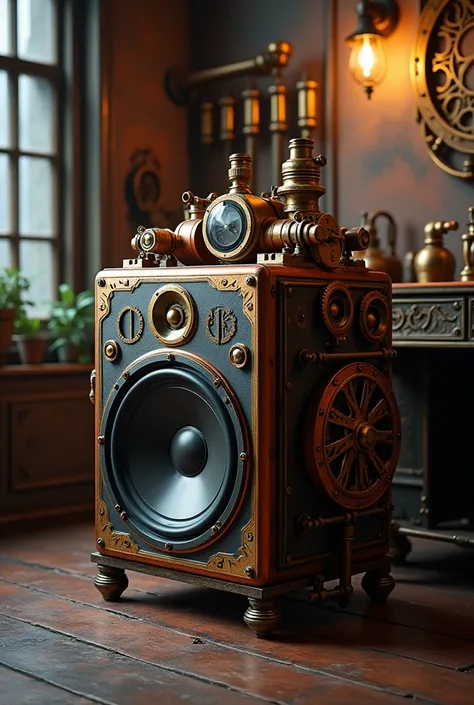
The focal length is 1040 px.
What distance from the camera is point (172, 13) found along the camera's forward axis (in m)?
4.89

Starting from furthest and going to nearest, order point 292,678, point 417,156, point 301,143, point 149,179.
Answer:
point 149,179 → point 417,156 → point 301,143 → point 292,678

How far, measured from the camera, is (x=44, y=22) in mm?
4621

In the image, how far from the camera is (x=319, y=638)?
2.54 metres

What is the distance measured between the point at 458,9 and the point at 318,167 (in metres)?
1.42

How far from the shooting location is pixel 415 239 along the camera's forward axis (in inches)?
157

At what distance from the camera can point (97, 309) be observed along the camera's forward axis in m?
2.89

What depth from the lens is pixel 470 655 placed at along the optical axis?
7.94ft

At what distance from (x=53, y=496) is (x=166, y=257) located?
1.75 m

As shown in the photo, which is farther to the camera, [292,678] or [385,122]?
[385,122]

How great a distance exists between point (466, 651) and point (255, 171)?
2648 millimetres

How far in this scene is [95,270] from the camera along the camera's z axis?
4.64m

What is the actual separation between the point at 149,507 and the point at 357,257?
1558 mm

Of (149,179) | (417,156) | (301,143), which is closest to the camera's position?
(301,143)

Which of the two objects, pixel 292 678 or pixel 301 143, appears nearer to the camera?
pixel 292 678

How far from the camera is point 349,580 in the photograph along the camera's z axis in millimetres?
2689

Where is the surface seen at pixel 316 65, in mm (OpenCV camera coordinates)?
(332, -1197, 4344)

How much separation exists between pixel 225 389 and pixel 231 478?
218 mm

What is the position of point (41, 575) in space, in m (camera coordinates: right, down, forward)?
(-0.61, 0.70, 3.25)

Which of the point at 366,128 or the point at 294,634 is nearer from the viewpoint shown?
the point at 294,634

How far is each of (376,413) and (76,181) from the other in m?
2.37

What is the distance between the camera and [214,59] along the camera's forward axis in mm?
4812

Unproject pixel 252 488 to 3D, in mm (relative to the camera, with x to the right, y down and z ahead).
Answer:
(37, 329, 2518)
